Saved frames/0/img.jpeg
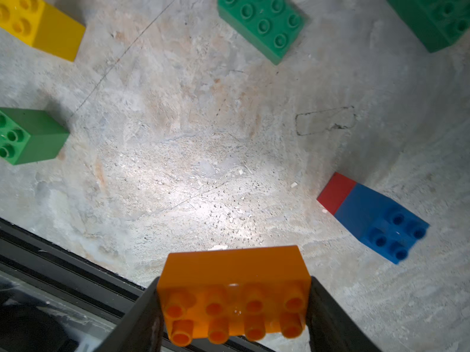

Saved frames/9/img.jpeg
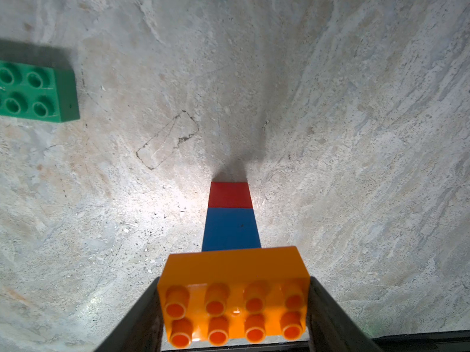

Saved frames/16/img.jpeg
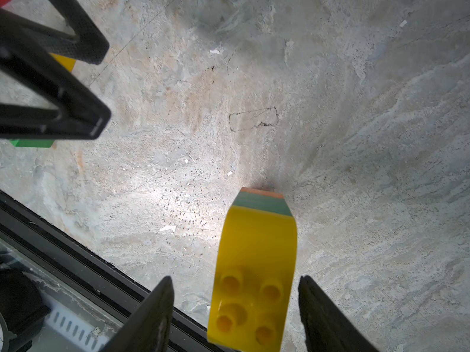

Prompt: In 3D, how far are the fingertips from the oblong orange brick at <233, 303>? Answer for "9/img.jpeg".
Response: 1.2 cm

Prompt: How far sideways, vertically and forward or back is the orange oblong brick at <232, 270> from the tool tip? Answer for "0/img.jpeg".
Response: 0.1 cm left, 1.5 cm up and 0.2 cm back

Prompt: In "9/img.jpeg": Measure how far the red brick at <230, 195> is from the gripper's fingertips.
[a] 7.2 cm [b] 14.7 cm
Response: [a] 7.2 cm

